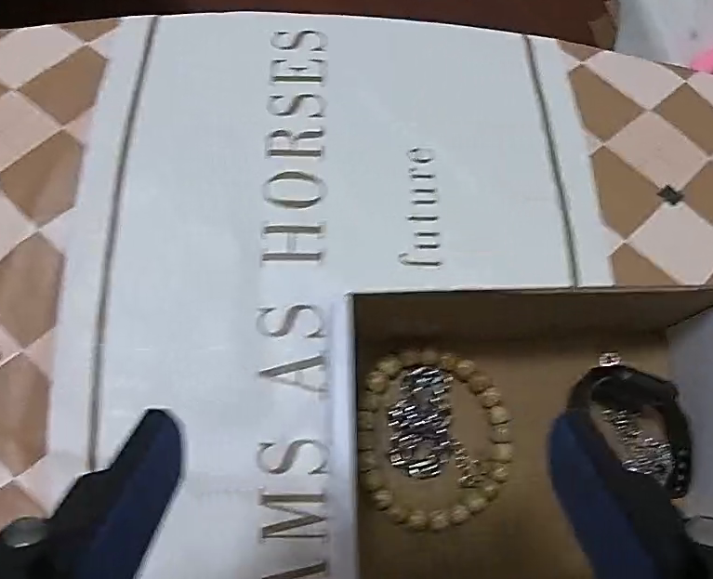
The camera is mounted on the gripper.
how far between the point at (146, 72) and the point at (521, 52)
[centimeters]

21.9

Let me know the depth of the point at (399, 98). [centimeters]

29.2

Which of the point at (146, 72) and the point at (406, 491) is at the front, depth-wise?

point at (406, 491)

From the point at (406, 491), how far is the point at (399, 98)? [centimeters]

19.7

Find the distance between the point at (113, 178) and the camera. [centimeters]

26.2

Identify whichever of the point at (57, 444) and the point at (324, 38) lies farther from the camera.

point at (324, 38)

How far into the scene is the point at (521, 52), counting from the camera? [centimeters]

31.3

